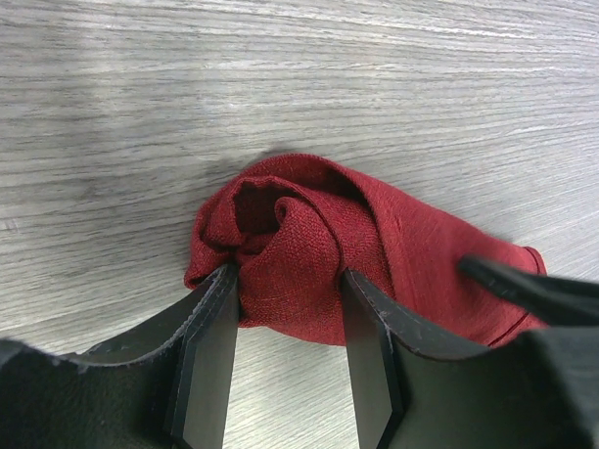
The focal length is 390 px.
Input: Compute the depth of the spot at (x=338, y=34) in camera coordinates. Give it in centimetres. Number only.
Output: 14.8
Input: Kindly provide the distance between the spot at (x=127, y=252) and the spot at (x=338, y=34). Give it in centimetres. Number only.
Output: 11.2
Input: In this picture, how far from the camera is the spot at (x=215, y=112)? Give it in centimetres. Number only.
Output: 13.2
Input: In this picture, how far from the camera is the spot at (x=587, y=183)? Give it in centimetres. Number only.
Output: 31.6
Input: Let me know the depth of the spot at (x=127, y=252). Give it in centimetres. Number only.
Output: 13.2
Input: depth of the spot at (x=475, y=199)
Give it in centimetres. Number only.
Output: 23.5
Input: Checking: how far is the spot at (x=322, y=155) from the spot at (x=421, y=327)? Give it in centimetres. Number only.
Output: 9.4
